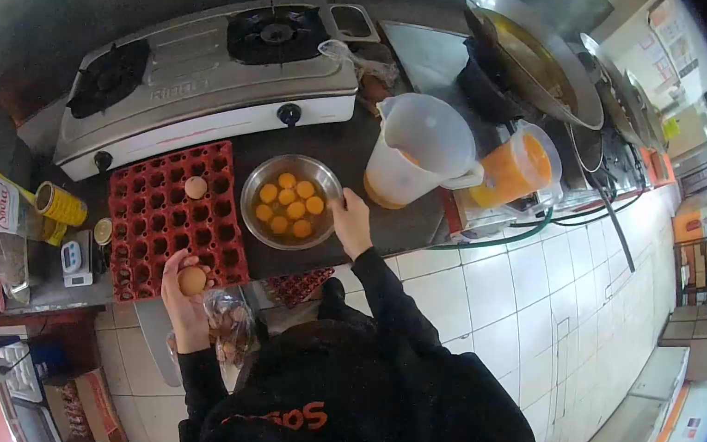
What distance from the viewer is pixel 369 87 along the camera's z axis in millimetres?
630

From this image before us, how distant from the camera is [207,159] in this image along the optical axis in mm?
486

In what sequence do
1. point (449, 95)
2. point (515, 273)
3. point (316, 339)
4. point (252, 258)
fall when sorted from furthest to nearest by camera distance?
point (515, 273) → point (252, 258) → point (449, 95) → point (316, 339)

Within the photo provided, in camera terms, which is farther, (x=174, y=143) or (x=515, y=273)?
(x=515, y=273)

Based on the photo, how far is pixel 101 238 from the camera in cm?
43.3

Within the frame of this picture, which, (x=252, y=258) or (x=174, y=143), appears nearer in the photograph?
(x=174, y=143)

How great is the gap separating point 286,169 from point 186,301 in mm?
299

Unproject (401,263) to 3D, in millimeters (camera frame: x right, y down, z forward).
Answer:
(256, 219, 1477)

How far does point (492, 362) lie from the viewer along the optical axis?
4.706ft

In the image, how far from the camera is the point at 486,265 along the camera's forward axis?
1578mm

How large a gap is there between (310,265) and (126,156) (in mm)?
1005

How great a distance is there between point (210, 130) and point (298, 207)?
228 mm

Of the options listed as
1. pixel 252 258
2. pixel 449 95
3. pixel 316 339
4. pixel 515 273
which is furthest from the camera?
pixel 515 273

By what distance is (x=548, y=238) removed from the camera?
176.6 cm

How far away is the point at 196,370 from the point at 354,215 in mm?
359

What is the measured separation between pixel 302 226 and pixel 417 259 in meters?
1.08

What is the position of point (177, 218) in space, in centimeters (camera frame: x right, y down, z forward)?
(-33.0, -1.1, 46.3)

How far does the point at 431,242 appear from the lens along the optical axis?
601 millimetres

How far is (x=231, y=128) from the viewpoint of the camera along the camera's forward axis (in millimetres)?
483

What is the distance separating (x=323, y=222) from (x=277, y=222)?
8.6cm

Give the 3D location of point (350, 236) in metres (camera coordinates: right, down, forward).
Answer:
(-0.004, 0.024, 0.459)

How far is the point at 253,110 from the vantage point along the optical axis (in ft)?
1.61

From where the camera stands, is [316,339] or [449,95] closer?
[316,339]
